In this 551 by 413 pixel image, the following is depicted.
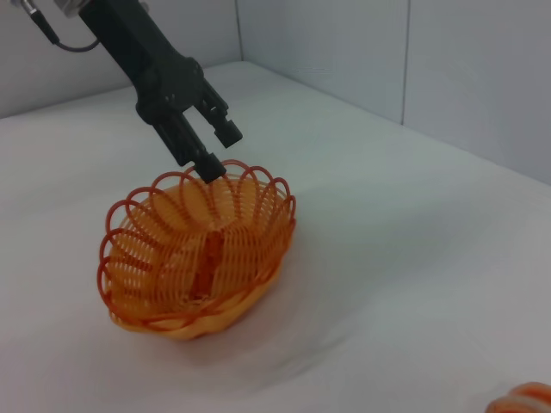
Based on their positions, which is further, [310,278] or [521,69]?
[521,69]

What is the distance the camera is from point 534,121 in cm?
44.5

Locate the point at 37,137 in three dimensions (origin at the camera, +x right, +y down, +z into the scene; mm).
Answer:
(-306, -89, 661)

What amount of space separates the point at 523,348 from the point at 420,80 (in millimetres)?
318

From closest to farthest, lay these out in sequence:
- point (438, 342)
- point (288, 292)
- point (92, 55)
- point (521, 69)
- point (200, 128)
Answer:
point (438, 342) < point (288, 292) < point (521, 69) < point (200, 128) < point (92, 55)

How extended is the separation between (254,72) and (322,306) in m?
0.546

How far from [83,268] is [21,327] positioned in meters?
0.067

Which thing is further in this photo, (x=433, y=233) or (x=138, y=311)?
(x=433, y=233)

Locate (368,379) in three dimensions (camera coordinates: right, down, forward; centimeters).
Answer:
(4.9, 9.7, 29.6)

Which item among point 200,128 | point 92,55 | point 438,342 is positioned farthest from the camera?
point 92,55

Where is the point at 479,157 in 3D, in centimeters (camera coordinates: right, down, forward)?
(19.2, -4.8, 50.9)

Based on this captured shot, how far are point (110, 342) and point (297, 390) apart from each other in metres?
0.128

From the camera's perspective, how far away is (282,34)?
743 millimetres

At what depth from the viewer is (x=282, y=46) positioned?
2.479 ft

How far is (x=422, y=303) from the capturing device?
1.131ft

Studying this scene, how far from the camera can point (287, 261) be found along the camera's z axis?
39.5 cm

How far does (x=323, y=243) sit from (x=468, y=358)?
0.470ft

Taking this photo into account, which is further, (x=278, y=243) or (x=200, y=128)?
(x=200, y=128)

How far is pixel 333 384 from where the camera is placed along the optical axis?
0.295 m

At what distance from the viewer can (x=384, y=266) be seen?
38.0cm

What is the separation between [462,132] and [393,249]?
7.38 inches

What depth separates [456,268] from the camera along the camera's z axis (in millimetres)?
371

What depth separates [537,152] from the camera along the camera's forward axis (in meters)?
0.454
